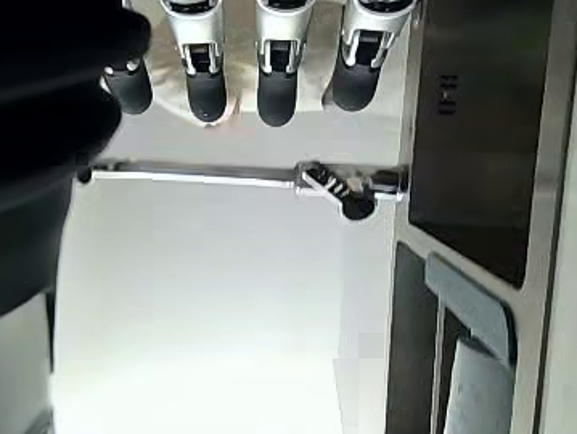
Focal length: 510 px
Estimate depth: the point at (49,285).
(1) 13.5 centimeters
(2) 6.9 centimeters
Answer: 2
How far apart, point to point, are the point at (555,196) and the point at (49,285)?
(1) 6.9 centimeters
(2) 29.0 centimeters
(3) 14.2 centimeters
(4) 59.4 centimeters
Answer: 2
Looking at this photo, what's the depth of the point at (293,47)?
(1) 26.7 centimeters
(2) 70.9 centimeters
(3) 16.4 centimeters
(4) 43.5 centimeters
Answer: 3
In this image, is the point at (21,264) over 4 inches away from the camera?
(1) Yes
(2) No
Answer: 2
